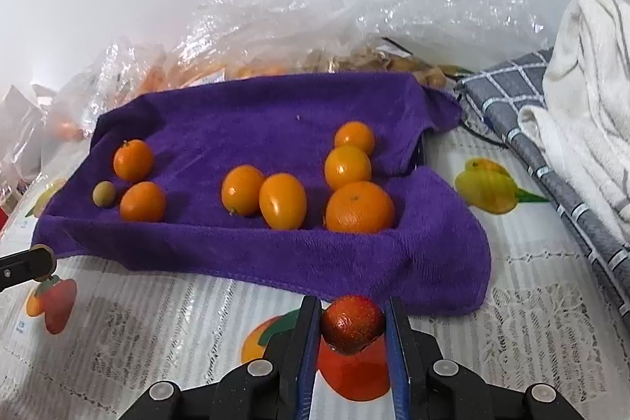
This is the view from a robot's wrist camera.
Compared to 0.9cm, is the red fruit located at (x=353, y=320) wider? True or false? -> True
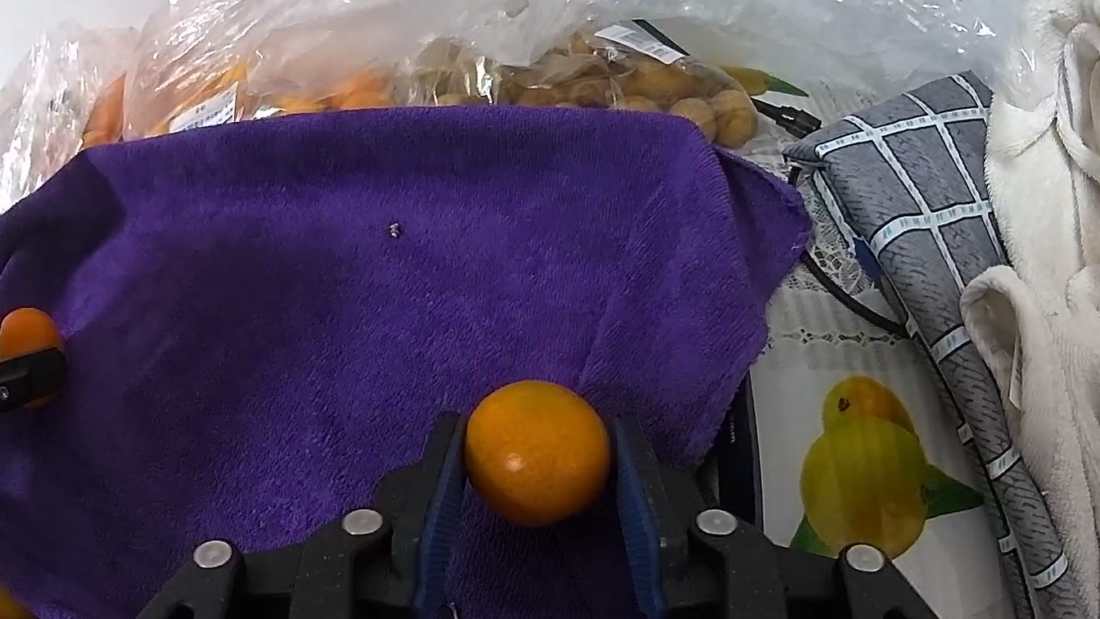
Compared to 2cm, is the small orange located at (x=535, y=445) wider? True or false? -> True
